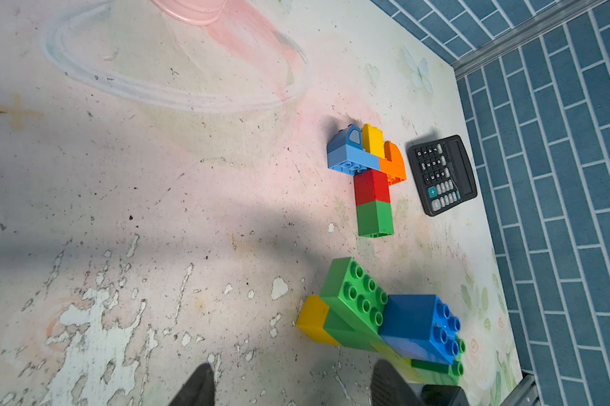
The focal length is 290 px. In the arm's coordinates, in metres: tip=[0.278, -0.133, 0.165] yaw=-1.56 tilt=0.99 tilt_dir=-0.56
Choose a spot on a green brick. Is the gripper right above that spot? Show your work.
Green brick: at (374, 214)
Spot straight below the gripper: (155, 331)
Error right in the picture ≈ 0.229 m
Error up in the picture ≈ 0.113 m
Picture right, in the arm's axes = (cos(yaw), sin(yaw)) = (cos(-1.56), sin(-1.56)) = (0.011, -1.000)
Picture up, in the arm's axes = (-sin(yaw), cos(yaw)) = (1.000, 0.011)
Move = error right × picture right + error up × picture up = 0.229 × (0.011, -1.000) + 0.113 × (1.000, 0.011) = (0.116, -0.228) m
Target = tip + move = (0.278, -0.133) + (0.116, -0.228) = (0.394, -0.361) m
Distance to move = √(0.116² + (-0.228)²) = 0.256 m
Lined up (within 0.02 m)? 0.256 ≥ 0.02, so no
